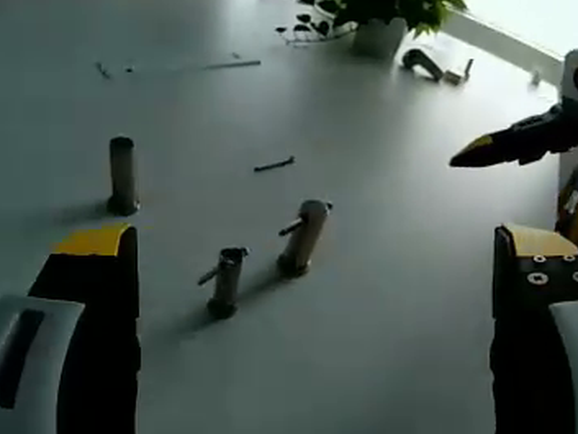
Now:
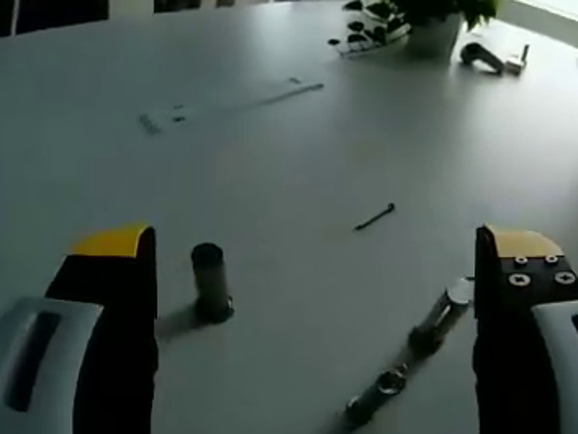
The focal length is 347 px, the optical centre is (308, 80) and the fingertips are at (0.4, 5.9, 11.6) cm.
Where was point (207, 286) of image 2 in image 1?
[118, 179]
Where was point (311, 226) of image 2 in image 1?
[219, 163]
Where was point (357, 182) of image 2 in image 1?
[270, 140]
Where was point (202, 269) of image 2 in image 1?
[115, 156]
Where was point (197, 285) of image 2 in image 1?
[111, 180]
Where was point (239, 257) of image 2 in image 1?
[154, 175]
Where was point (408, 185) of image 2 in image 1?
[317, 151]
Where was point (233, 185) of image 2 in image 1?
[162, 125]
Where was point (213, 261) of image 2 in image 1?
[125, 148]
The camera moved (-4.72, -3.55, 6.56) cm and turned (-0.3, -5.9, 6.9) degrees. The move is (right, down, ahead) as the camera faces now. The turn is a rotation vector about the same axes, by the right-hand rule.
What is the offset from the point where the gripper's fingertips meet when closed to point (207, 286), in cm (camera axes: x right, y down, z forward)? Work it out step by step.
In image 1: (118, 179)
Lens distortion: too large to triangulate
Depth ≈ 17.1 cm
Right of the camera ≈ -5.9 cm
Down from the camera ≈ 12.1 cm
From the fingertips = (right, down, depth) - fingertips = (-5.9, 12.1, 17.1) - (0.4, 5.9, 11.6) = (-6.3, 6.2, 5.5) cm
Would the fingertips close on that exact spot? no
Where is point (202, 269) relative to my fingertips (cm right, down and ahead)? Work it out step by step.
In image 1: (115, 156)
Lens distortion: too large to triangulate
Depth ≈ 16.5 cm
Right of the camera ≈ -5.9 cm
Down from the camera ≈ 10.5 cm
From the fingertips = (right, down, depth) - fingertips = (-5.9, 10.5, 16.5) - (0.4, 5.9, 11.6) = (-6.3, 4.6, 4.9) cm
Would the fingertips close on that exact spot? no
